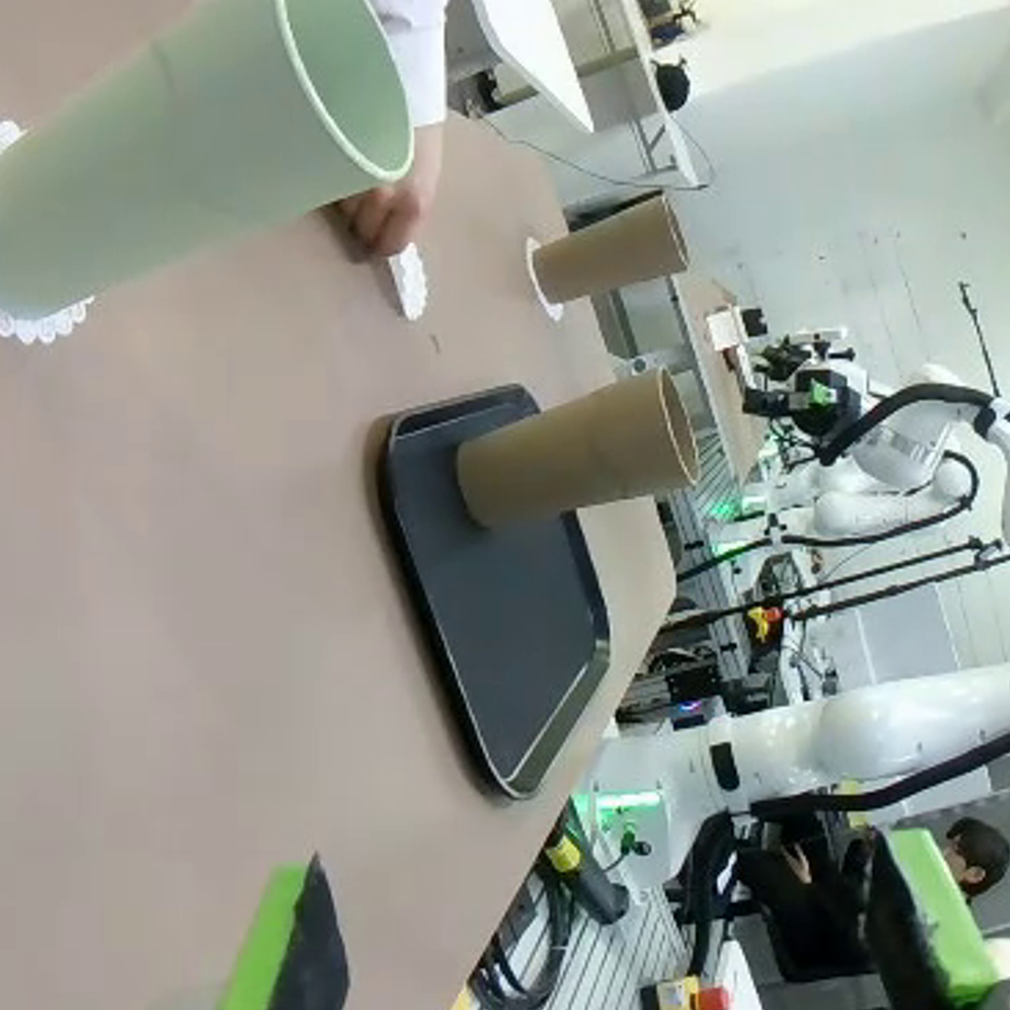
Question: Assuming the mint cup at [258, 114] stays put, should the tan-brown cup at [619, 440] be carried down or up in the picture to reach it?
(A) up
(B) down
Answer: A

Question: Assess: is the tan-brown cup at [619, 440] too wide for a finger spread of 8 cm?
(A) No
(B) Yes
Answer: A

Question: Which way must the mint cup at [258, 114] move to reach the tan-brown cup at [619, 440], left or right?
(A) left
(B) right
Answer: B

Question: which direction in depth does the tan-brown cup at [619, 440] travel to get to the mint cup at [258, 114]: farther from the camera or closer to it?
(A) closer
(B) farther
Answer: A

